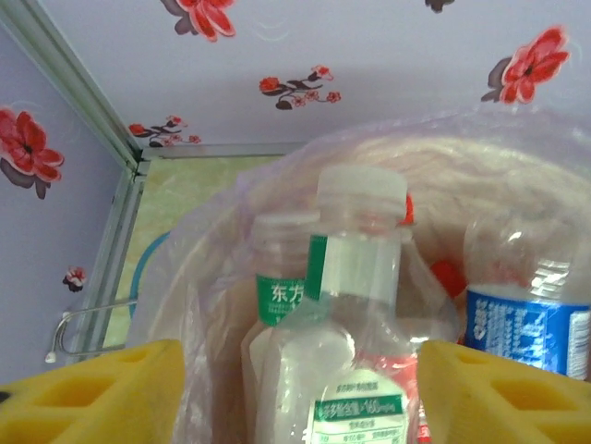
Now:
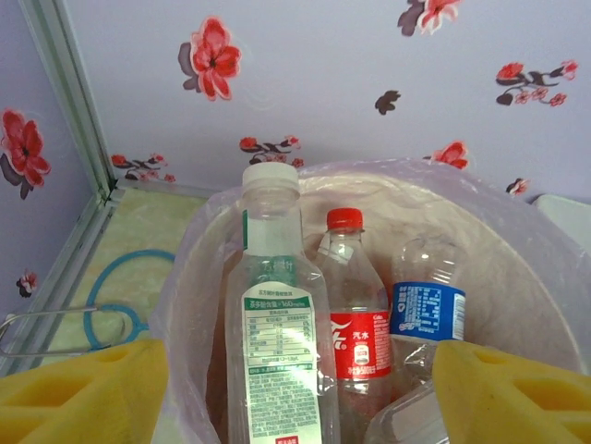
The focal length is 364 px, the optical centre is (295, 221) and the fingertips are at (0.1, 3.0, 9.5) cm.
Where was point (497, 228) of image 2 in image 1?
out of view
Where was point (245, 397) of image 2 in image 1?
out of view
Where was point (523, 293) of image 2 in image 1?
out of view
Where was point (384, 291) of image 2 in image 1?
[451, 309]
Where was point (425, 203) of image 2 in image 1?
[507, 170]
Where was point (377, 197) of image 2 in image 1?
[430, 167]
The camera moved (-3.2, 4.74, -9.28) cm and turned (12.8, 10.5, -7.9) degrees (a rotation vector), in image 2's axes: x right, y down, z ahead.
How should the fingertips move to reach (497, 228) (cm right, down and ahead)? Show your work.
In image 1: out of view, so can't triangulate
Depth ≈ 28.6 cm
Right of the camera = (x - centre x) × depth / focal length = (497 - 295) × 28.6 / 364 = 15.9 cm
Down from the camera = (y - centre y) × depth / focal length = (228 - 221) × 28.6 / 364 = 0.6 cm
From the fingertips = (right, down, depth) - fingertips = (15.9, 0.6, 28.6) - (0.1, 3.0, 9.5) = (15.8, -2.4, 19.1) cm
Between the fingers? no
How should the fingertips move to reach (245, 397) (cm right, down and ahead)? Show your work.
In image 1: out of view, so can't triangulate
Depth ≈ 19.9 cm
Right of the camera = (x - centre x) × depth / focal length = (245 - 295) × 19.9 / 364 = -2.7 cm
Down from the camera = (y - centre y) × depth / focal length = (397 - 221) × 19.9 / 364 = 9.6 cm
From the fingertips = (right, down, depth) - fingertips = (-2.7, 9.6, 19.9) - (0.1, 3.0, 9.5) = (-2.8, 6.6, 10.4) cm
Between the fingers? no
